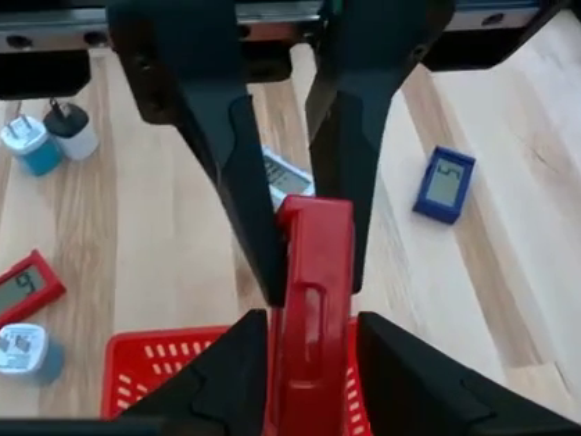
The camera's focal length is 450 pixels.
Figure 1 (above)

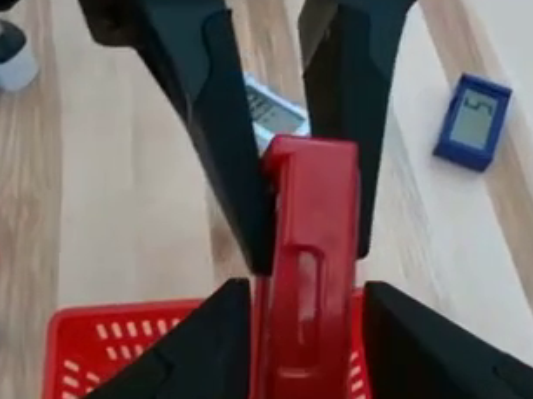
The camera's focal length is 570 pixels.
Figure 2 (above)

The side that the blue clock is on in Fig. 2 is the right.
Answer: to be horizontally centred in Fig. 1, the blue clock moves left.
